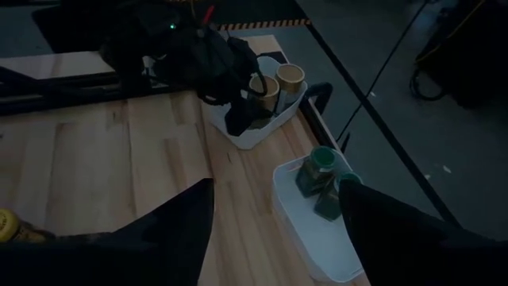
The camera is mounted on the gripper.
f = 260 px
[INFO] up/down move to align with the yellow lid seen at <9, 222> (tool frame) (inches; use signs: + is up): -5.8
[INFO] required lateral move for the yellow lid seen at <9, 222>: left
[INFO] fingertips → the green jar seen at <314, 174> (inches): 13.2
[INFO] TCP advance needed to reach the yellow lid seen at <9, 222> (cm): 16.5
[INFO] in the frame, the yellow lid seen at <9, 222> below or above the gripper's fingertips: below
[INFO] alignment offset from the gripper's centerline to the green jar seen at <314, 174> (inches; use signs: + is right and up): [3.5, -5.7]
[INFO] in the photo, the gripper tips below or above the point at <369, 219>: above
